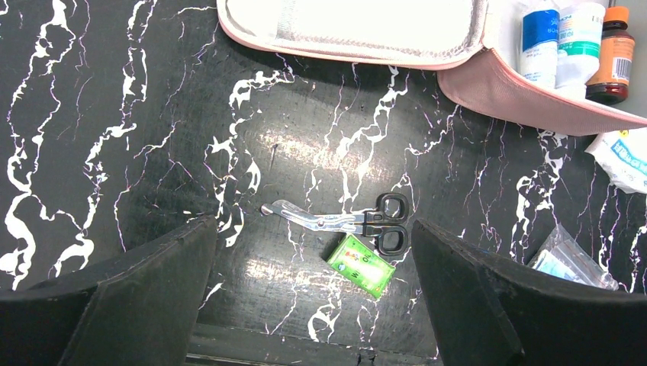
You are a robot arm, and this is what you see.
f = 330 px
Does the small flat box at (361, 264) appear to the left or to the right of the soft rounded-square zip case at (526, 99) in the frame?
Left.
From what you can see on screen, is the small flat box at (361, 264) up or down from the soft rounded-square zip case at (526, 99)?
Down.
